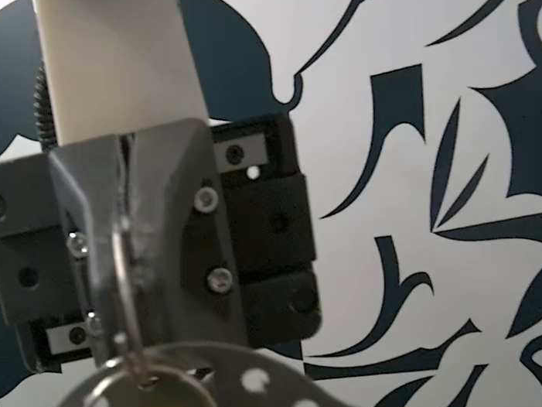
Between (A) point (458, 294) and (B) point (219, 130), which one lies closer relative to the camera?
(B) point (219, 130)

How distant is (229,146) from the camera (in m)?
0.17

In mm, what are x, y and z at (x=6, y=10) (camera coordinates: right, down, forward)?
(-316, -212, 608)

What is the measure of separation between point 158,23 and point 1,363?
2.103 ft

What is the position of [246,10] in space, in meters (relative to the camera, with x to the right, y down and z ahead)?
(-0.035, -0.199, 0.630)

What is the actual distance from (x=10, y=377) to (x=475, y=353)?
0.61 meters

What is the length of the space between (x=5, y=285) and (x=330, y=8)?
553 millimetres

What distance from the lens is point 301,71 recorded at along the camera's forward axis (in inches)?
25.20

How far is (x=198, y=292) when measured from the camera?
0.455 ft

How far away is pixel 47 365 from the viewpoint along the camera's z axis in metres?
0.16

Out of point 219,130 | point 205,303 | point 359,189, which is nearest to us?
point 205,303

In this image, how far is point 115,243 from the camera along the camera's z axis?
8.8cm

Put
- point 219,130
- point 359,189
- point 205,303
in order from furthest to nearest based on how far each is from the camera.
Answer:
point 359,189 → point 219,130 → point 205,303

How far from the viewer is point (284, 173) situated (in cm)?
17.4

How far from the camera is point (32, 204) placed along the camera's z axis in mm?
145

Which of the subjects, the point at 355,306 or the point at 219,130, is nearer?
the point at 219,130

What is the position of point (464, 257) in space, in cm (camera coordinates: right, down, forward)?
(22.4, 6.7, 67.1)

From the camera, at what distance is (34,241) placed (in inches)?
5.96

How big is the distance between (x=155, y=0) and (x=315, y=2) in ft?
1.67

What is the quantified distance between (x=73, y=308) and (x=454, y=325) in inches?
23.81

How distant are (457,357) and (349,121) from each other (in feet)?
1.01

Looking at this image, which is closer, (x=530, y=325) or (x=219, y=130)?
(x=219, y=130)

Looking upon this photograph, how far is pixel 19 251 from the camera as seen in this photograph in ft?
0.49
